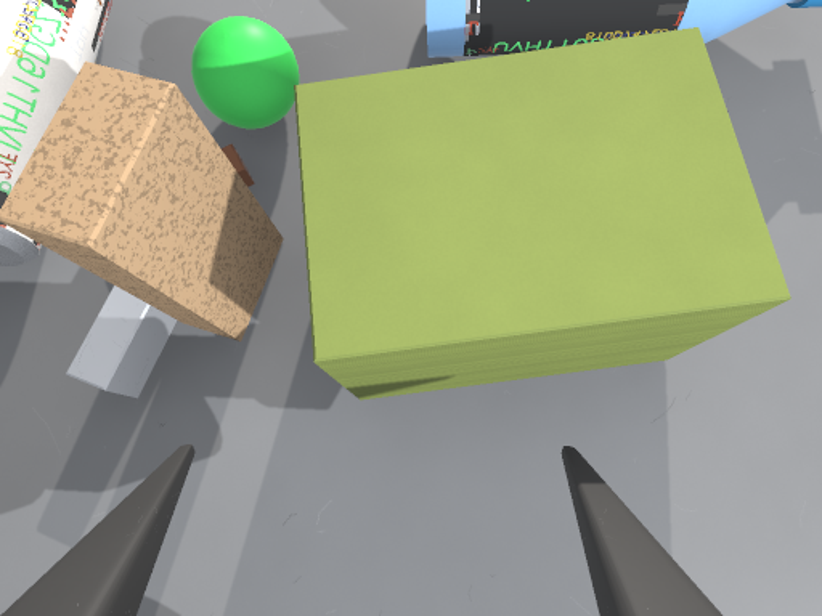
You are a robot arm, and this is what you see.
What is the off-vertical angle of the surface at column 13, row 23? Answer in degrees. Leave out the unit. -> 52
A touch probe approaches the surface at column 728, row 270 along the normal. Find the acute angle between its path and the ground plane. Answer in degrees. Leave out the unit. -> 90
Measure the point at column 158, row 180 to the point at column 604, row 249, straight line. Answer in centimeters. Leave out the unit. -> 11.4
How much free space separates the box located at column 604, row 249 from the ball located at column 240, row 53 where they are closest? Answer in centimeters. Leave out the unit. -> 4.3
